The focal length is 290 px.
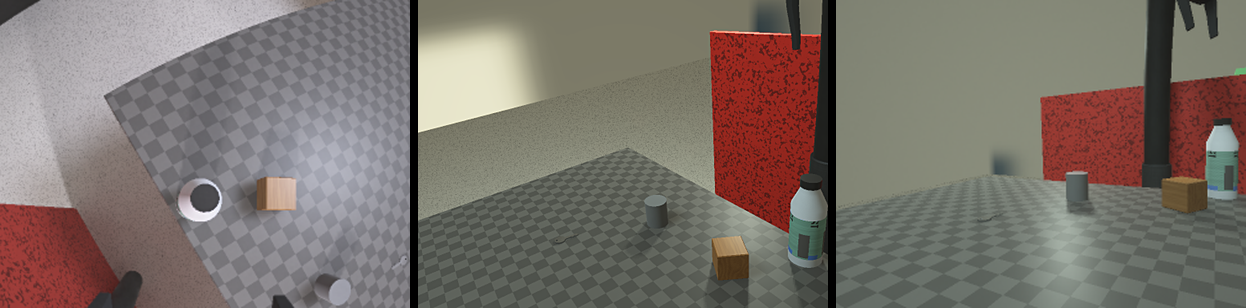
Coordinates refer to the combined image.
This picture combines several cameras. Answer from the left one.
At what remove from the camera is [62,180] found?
1.229 meters

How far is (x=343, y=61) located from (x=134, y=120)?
42.8cm

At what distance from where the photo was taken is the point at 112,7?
1.440 meters

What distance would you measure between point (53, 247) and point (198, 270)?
686 millimetres

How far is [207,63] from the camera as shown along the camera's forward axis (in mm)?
498

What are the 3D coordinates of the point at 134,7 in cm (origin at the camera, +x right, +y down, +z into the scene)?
(-36.1, -80.9, 145.5)

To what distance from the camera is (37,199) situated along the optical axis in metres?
1.195

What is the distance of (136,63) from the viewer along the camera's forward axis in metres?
1.386

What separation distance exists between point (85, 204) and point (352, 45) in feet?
3.836

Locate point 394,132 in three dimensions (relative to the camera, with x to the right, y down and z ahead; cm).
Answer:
(39.4, -6.0, 53.0)

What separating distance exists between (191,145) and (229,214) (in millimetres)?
123

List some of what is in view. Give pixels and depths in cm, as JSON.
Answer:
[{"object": "cylinder", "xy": [332, 288], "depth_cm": 39.7}, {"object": "block", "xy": [277, 193], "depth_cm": 41.8}, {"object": "key", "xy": [402, 261], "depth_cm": 47.5}, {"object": "bottle", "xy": [199, 199], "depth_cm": 30.1}]

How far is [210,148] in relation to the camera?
46.8cm

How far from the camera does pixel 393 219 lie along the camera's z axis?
0.492 meters

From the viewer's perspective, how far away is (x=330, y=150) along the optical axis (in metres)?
0.497
